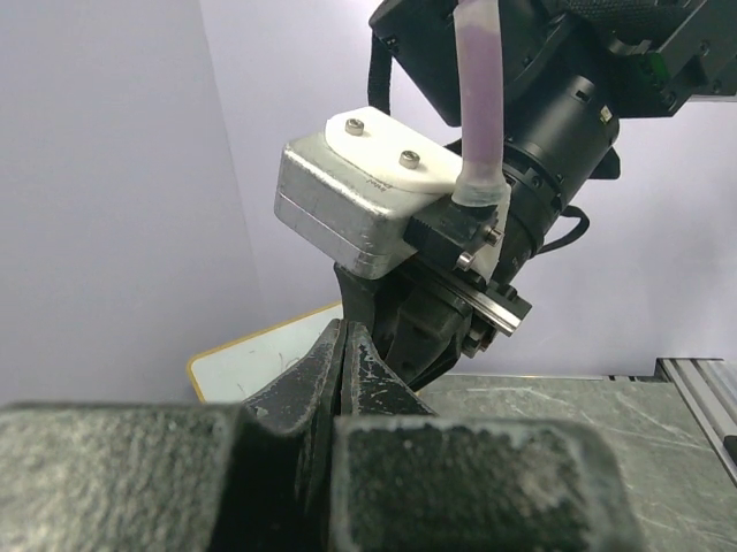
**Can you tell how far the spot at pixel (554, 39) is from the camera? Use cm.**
About 18 cm.

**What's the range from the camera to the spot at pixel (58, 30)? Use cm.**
About 51 cm.

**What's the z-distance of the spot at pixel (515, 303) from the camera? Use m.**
About 0.17 m.

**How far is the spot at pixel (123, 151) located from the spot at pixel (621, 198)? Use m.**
About 0.71 m.

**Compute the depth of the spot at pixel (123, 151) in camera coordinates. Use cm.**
About 59 cm.

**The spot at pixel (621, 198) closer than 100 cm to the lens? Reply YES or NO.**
YES.

